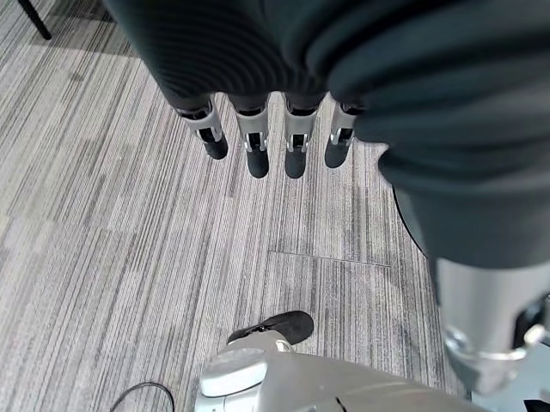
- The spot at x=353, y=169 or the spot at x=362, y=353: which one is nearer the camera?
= spot at x=362, y=353
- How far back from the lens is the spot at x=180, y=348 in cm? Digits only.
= 49.3
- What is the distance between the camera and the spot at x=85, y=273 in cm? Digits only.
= 51.0
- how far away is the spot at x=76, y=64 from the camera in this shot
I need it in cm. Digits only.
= 66.9
